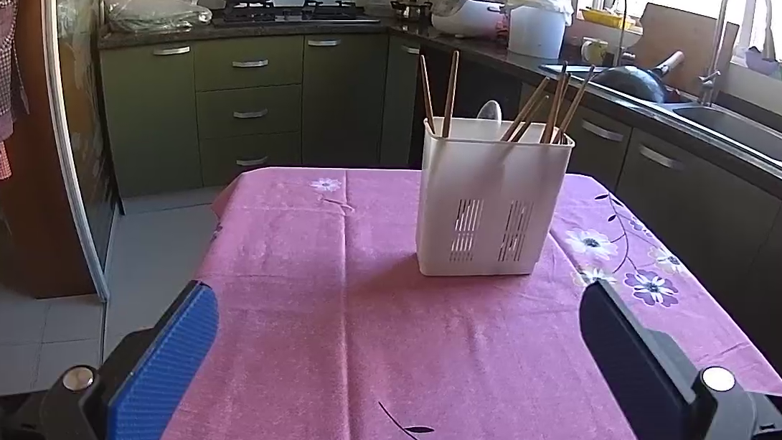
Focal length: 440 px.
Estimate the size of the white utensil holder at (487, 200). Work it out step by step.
Physical size ≈ 16.4 cm
Edge pixels: (489, 274), (499, 121)
Apparent size = sqrt((499 - 489)^2 + (274 - 121)^2) = 153 px
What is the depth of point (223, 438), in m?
0.26
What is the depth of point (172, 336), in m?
0.09
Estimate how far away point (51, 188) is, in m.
1.03
